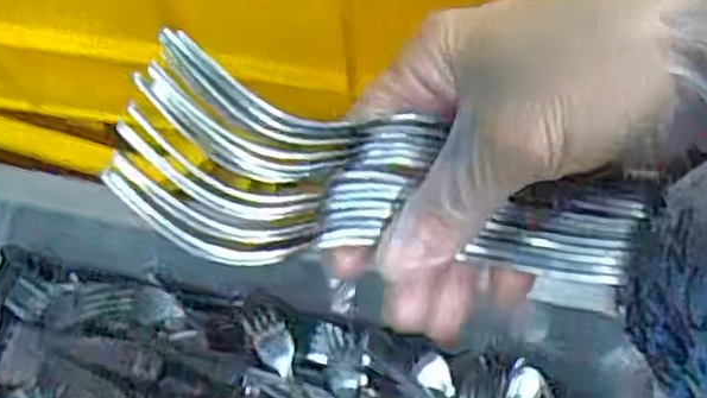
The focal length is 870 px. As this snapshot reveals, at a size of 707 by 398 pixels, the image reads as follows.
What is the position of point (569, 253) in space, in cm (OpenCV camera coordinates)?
(7.5, 1.9, 30.0)

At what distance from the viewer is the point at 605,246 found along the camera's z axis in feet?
0.985

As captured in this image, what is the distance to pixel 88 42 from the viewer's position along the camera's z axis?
430 mm

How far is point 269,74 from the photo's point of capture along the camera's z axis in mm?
425

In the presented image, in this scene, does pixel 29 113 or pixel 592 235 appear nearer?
pixel 592 235

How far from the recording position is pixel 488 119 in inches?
10.12

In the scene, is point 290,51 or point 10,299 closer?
point 290,51

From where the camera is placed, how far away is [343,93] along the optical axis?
1.400ft

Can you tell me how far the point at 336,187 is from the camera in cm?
28.4

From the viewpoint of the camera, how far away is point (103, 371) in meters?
0.617

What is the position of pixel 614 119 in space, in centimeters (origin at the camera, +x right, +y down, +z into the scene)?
(7.6, -2.3, 25.0)

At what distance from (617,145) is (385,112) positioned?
7.5 cm

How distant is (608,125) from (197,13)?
0.224m

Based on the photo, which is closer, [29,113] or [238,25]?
[238,25]

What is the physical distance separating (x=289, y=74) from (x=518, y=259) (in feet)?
0.572

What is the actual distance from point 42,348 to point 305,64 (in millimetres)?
324

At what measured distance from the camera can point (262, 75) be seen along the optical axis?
426 mm

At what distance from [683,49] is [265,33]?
0.736 ft

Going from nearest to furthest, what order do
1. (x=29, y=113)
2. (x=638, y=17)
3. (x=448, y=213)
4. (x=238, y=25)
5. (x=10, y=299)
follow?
1. (x=638, y=17)
2. (x=448, y=213)
3. (x=238, y=25)
4. (x=29, y=113)
5. (x=10, y=299)

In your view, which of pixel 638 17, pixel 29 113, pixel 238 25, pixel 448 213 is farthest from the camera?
pixel 29 113

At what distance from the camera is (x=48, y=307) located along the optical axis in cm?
62.2

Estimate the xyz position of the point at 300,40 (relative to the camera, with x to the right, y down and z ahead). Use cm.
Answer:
(-2.5, -7.6, 41.4)

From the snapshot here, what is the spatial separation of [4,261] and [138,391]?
13.9 centimetres
